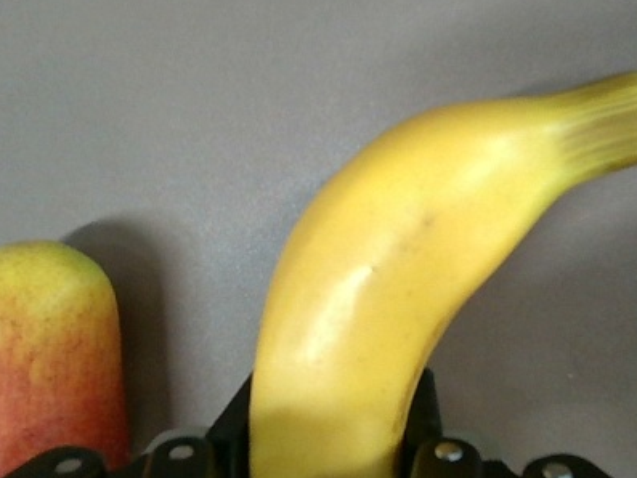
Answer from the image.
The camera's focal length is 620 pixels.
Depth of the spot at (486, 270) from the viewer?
About 0.131 meters

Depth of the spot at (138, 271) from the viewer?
About 0.206 meters

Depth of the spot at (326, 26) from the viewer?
About 0.176 meters

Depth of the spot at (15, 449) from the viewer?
About 0.169 meters

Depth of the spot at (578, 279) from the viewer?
About 0.164 meters

